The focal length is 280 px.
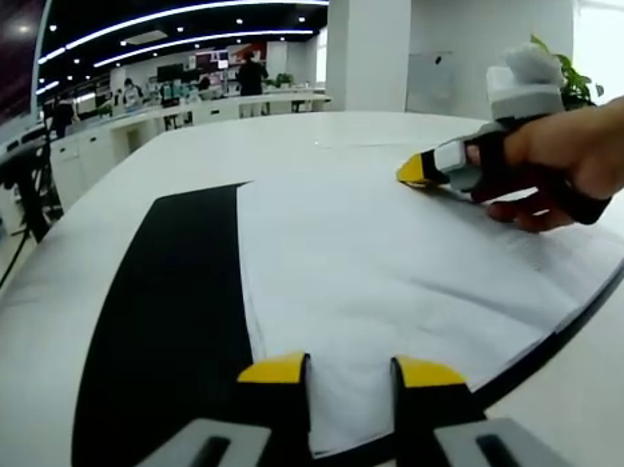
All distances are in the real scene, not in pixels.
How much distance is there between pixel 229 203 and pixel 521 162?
27.7cm

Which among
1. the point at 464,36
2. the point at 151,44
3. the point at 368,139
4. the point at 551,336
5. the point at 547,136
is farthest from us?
the point at 151,44

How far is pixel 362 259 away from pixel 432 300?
0.188 ft

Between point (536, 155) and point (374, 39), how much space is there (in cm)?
292.7

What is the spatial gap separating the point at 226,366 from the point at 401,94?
323.4cm

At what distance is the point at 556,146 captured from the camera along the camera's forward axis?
0.126 meters

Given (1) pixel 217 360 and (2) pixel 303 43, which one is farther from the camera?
(2) pixel 303 43

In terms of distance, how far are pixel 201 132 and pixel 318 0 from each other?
492.3 cm

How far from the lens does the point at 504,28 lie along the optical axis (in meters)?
1.763

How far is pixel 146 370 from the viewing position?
0.117 metres

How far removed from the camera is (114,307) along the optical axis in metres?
0.156

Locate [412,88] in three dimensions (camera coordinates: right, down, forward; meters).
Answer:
(1.288, -1.955, 3.236)

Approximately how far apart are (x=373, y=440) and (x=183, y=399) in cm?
8.6

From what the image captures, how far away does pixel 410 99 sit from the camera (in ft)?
10.986

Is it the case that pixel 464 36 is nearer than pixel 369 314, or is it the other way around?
pixel 369 314

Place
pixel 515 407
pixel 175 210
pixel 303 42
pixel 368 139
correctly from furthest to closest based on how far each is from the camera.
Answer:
pixel 303 42 → pixel 368 139 → pixel 175 210 → pixel 515 407

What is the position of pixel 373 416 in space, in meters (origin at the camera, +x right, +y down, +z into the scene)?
(0.022, 0.075, 0.095)

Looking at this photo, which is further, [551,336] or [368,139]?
[368,139]

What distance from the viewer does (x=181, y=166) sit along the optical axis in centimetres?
44.5

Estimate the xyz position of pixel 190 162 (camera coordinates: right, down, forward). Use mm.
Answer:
(-221, -126, 462)

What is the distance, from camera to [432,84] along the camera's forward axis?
113.73 inches

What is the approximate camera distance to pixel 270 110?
4.541m

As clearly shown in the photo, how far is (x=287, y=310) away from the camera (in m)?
0.154
